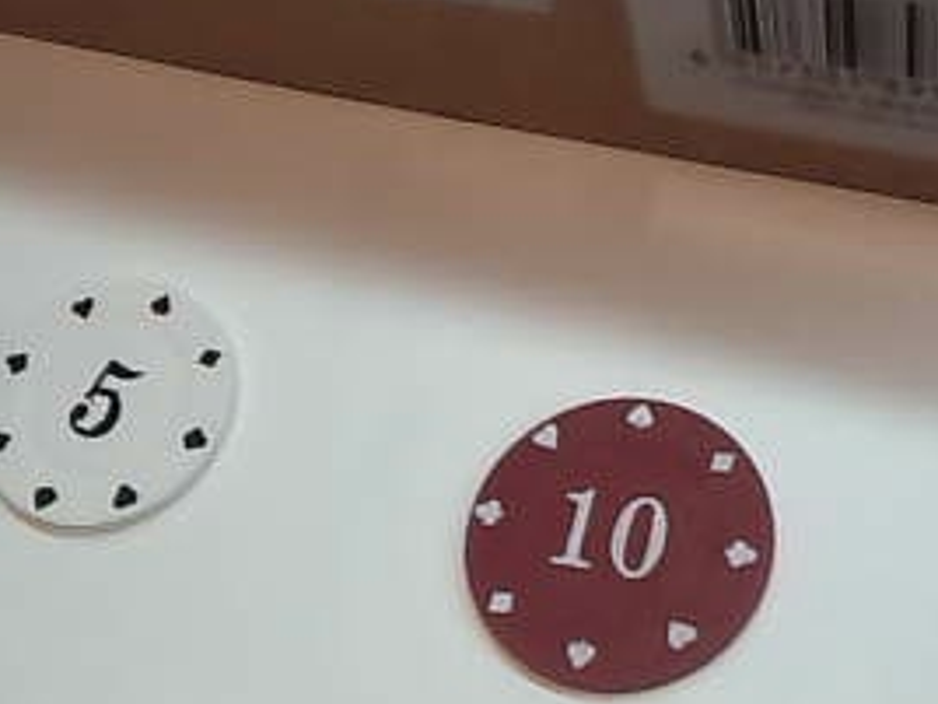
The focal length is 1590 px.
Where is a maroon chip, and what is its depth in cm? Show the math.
Position in the image: (621, 527)
Endpoints: (467, 544), (771, 544)
Apparent span = 771 - 467 = 304 px
True span ~ 3.8 cm
Distance from the camera = focal length * true span / apparent span = 1590 * 3.8 / 304 = 19.9 cm
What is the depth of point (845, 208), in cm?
20.6
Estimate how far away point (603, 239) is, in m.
0.21
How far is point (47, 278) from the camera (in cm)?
23.5
